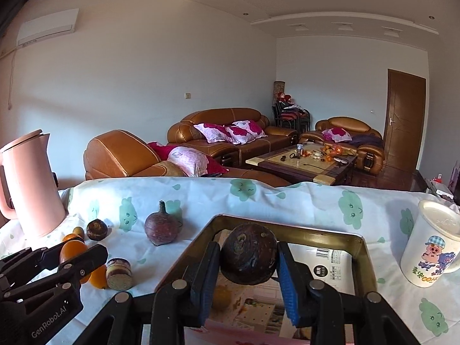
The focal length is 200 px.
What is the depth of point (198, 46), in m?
2.323
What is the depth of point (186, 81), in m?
2.429
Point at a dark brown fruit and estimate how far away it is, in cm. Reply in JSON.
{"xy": [249, 249], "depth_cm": 10.4}
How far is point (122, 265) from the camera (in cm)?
19.1
